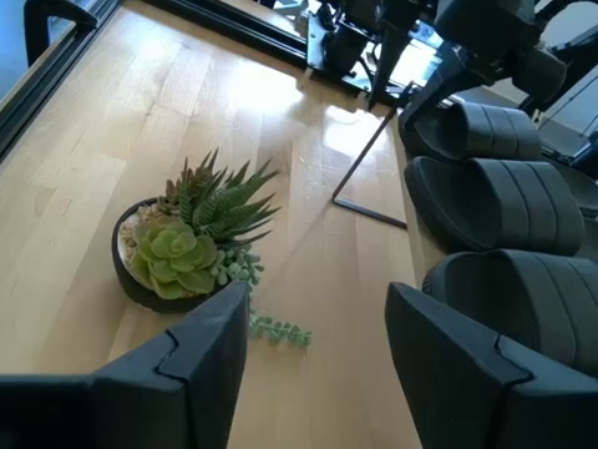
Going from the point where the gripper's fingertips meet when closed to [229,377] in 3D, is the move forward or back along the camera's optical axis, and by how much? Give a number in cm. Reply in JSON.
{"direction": "back", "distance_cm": 2.9}

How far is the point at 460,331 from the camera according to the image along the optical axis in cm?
7.7

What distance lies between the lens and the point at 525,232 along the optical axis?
0.280 metres

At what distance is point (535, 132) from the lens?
353 mm

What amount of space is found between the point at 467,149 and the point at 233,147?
0.291m

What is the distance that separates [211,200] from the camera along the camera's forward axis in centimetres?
31.7

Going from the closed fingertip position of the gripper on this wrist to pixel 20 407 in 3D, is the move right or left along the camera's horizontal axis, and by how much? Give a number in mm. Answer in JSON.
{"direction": "left", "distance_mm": 30}

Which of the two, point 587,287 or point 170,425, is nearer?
point 170,425

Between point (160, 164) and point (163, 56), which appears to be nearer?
point (160, 164)

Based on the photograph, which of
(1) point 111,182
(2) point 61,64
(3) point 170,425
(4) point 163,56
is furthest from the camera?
(4) point 163,56

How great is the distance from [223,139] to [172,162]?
0.089 metres

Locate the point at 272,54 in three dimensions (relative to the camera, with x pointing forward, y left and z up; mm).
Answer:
(704, 47, 297)

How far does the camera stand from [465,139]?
0.345 metres

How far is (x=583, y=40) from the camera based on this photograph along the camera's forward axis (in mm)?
698

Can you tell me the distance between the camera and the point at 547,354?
221mm

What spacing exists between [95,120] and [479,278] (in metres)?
0.423

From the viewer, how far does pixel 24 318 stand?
11.80 inches

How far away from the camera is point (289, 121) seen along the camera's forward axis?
2.001 ft

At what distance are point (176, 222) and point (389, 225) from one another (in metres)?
0.329

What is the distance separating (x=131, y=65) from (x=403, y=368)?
56.1cm

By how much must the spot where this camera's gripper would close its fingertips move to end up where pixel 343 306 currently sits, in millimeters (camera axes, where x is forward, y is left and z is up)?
(331, -42, -69)

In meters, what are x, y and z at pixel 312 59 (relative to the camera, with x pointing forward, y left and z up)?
(0.709, -0.022, 0.289)

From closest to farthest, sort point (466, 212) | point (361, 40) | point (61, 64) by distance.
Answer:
point (466, 212)
point (61, 64)
point (361, 40)

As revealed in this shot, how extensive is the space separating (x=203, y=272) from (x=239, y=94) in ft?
1.220

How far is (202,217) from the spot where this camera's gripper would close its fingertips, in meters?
0.224

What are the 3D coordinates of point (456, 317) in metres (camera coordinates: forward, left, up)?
(0.083, -0.032, -0.019)

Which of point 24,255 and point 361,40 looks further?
point 361,40
